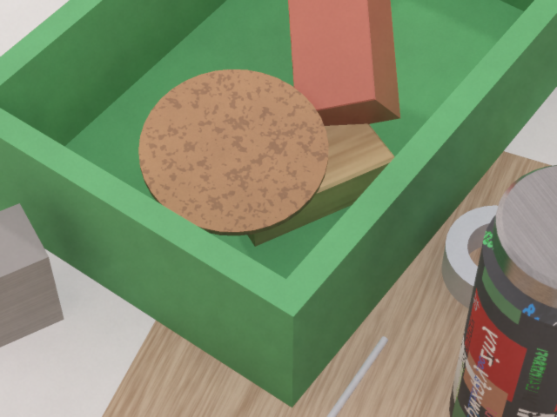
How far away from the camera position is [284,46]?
28.00 inches

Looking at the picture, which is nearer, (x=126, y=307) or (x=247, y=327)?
(x=247, y=327)

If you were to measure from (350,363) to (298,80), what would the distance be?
5.57 inches

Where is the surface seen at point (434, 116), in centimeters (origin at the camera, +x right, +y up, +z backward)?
(7.2, 4.2, -58.1)

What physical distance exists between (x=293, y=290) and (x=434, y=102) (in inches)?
7.98

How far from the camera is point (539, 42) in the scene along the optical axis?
622 millimetres

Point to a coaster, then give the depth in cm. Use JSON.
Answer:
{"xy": [234, 151], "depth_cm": 59.9}

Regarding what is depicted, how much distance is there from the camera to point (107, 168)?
65.6 cm

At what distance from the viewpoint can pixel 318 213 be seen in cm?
63.0

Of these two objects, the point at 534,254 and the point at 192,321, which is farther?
the point at 192,321

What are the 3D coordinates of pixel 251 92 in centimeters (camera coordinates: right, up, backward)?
(-1.3, 5.6, -61.5)

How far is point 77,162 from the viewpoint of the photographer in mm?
564

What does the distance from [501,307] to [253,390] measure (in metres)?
0.155

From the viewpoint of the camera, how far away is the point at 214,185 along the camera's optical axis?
1.937 ft

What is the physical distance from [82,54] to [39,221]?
9.0cm

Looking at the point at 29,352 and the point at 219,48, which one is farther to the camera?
the point at 219,48

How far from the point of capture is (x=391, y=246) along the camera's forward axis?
0.580m

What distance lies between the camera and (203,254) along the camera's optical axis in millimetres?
533
